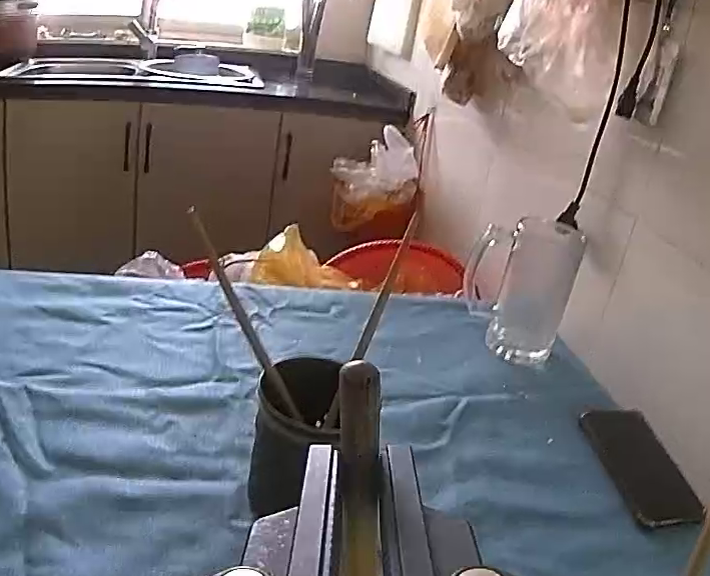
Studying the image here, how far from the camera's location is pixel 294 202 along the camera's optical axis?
65.71 inches

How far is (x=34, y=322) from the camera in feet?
1.87

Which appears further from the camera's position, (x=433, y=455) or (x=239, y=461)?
(x=433, y=455)

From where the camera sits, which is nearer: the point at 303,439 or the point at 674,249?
the point at 303,439

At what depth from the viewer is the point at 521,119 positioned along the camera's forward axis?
1.07 m

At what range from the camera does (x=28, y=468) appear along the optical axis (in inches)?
15.80

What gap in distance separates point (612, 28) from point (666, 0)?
100mm

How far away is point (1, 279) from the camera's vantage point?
62.7cm

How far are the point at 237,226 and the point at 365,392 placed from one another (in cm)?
159.4

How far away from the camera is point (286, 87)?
1.63 metres

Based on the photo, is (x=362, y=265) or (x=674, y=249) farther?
(x=362, y=265)

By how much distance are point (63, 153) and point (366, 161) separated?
0.81m

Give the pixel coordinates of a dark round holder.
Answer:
(288, 446)

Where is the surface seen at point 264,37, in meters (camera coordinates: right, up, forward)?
(-0.310, 0.863, 1.983)

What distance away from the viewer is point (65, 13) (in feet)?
5.99

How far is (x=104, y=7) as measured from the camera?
186.5 centimetres

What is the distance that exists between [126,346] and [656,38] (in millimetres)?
755

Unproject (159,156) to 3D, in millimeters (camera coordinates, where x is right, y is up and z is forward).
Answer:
(-507, 344, 1524)
